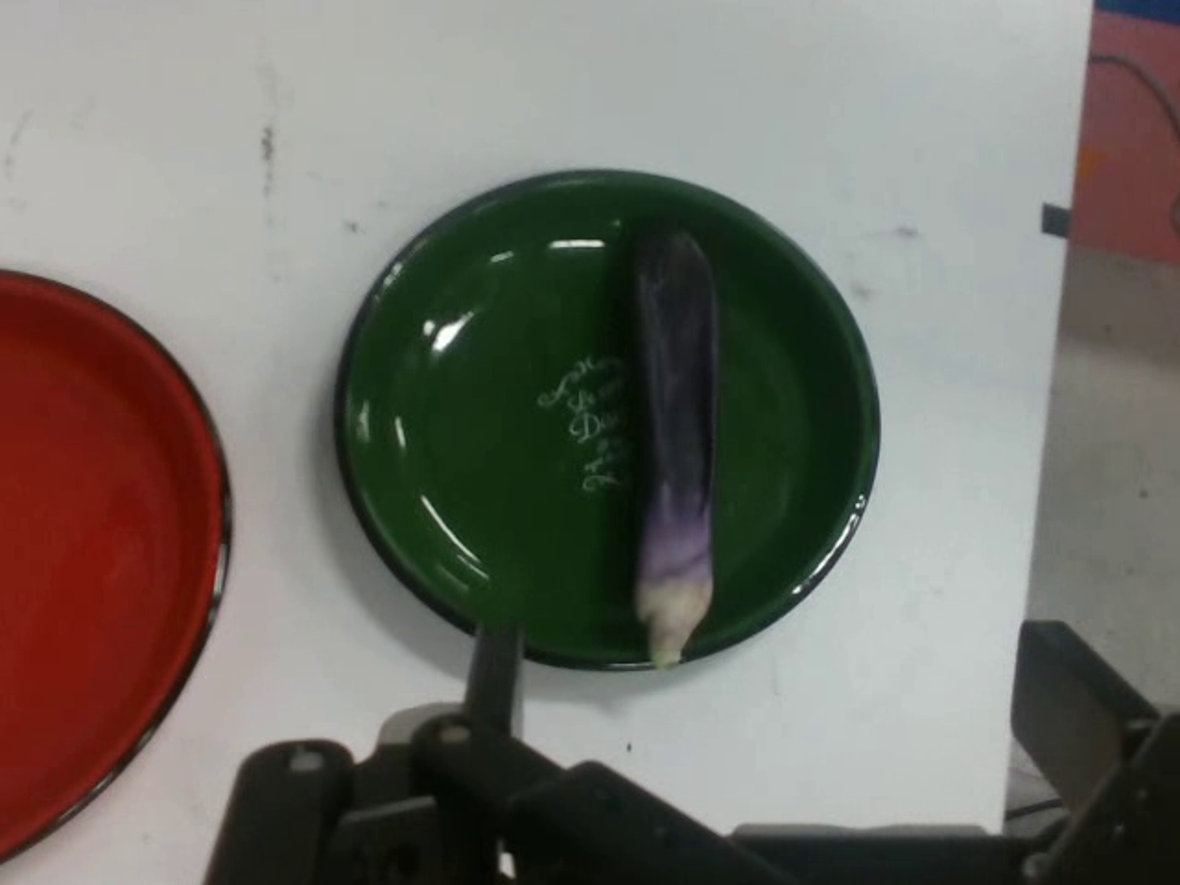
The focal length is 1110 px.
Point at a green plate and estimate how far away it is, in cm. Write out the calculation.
Pixel: (371, 445)
Edges: (336, 420), (878, 420)
Apparent size = 878 - 336 = 542 px
True size ≈ 21.6 cm
Distance = focal length × true size / apparent size = 1110 × 21.6 / 542 = 44.2 cm
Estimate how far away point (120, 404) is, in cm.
44.6
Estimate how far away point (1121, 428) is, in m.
1.359
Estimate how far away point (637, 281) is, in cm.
47.3
